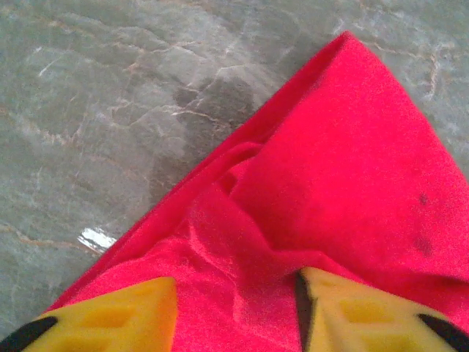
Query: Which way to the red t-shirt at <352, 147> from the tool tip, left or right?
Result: Right.
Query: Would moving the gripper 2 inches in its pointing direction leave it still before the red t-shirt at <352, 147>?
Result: No.
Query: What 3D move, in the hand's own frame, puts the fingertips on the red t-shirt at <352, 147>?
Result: Right by 1.6 inches, up by 1.5 inches, forward by 1.1 inches.
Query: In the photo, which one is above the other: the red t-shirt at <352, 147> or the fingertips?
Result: The red t-shirt at <352, 147>.
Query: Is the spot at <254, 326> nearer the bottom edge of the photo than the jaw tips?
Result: Yes.
